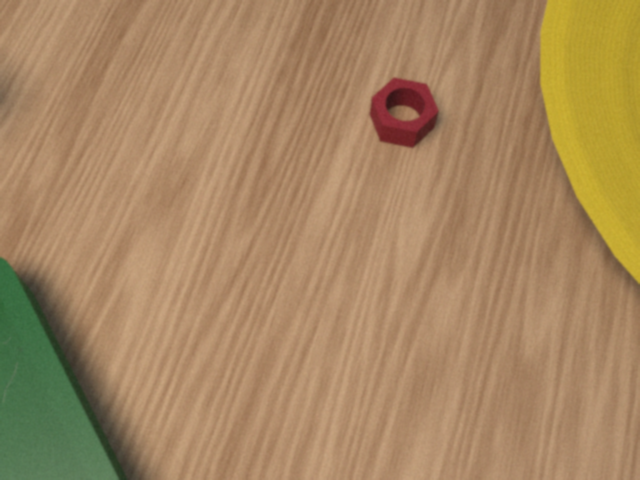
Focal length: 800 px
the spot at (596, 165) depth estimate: 0.242 meters
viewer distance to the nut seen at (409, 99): 0.266 meters
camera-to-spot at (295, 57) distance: 0.279 meters
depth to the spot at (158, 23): 0.284 meters
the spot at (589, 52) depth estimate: 0.263 meters
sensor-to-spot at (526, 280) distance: 0.243 meters
